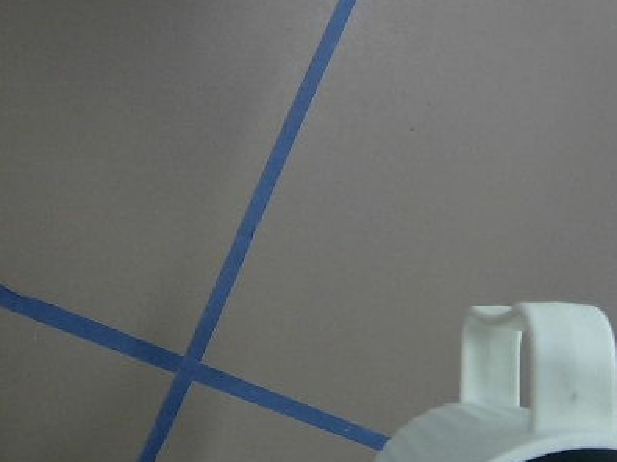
- depth at point <66, 47>: 0.364 meters
- foreground pick, point <299, 11> vs point <567, 169>: point <299, 11>
- depth reading for point <464, 252>: 0.475 meters
- camera depth of point <67, 278>: 0.366 meters
- point <156, 262> distance to camera: 0.386 meters
- dist point <66, 47> to point <299, 11>: 0.131 meters
- point <75, 386> z-depth: 0.369 meters
- Distance (point <567, 169>, point <67, 278>): 0.345 meters
